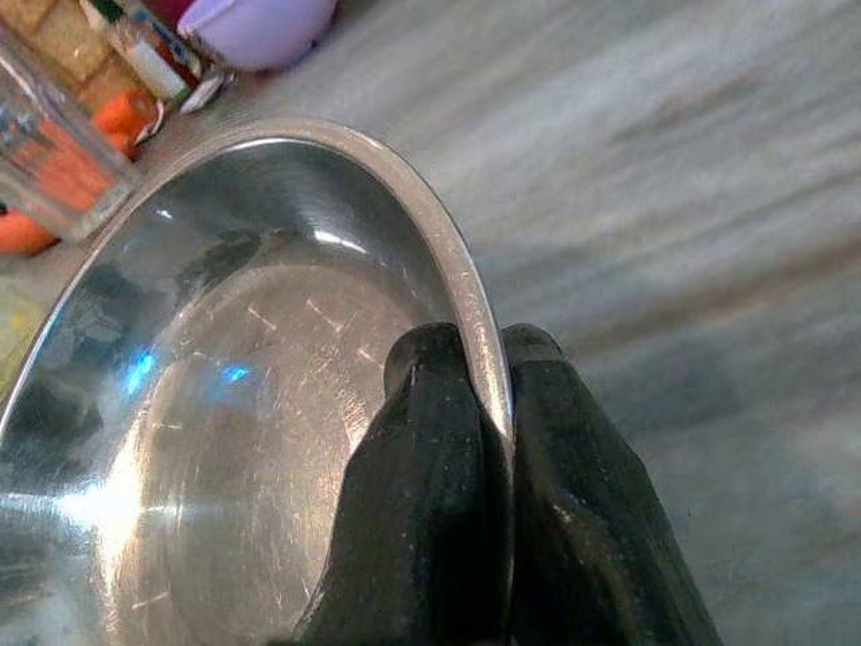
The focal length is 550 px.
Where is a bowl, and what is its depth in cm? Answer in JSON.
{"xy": [258, 34], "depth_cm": 36.3}
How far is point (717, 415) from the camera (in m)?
0.099
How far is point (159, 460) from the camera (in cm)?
16.3
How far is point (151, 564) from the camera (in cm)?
15.2
